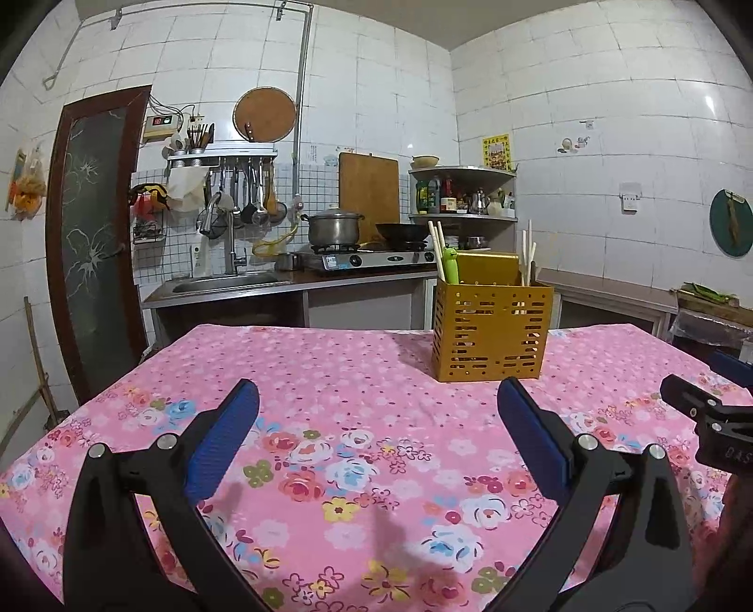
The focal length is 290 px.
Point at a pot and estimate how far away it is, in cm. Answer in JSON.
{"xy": [335, 229], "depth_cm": 128.8}
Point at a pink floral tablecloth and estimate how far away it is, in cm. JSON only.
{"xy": [329, 376], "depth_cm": 37.0}
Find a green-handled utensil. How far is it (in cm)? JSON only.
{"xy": [450, 265], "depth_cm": 39.0}
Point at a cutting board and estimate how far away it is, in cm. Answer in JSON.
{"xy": [370, 188], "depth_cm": 174.3}
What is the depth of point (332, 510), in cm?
16.6
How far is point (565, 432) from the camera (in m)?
0.067
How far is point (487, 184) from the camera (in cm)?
186.0
